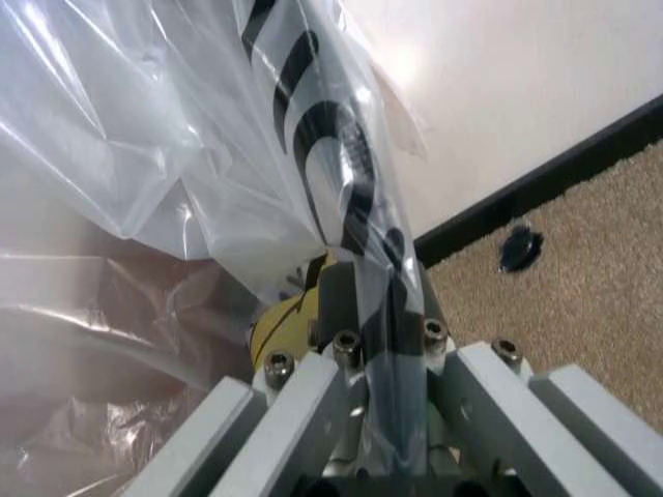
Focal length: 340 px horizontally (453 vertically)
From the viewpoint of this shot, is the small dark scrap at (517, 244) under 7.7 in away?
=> No
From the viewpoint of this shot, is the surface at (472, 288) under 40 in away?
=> Yes
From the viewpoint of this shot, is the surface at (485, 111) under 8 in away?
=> No
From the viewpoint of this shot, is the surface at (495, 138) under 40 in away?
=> Yes
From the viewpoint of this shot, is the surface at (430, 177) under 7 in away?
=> No
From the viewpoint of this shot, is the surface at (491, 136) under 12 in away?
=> No
